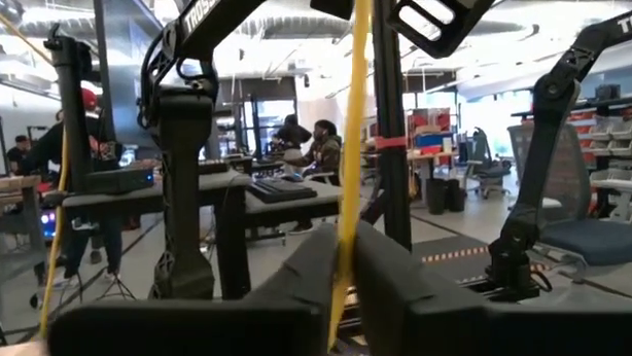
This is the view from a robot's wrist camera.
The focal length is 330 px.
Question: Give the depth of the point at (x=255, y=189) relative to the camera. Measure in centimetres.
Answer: 105.6 cm

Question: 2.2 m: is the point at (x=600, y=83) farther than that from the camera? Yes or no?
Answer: Yes

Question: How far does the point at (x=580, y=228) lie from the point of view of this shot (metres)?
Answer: 1.710 m

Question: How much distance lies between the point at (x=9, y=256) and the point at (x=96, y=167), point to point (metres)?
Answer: 2.369 m

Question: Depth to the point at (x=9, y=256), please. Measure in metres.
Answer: 2.421 m

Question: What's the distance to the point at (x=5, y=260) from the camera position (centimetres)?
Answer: 237.8 cm

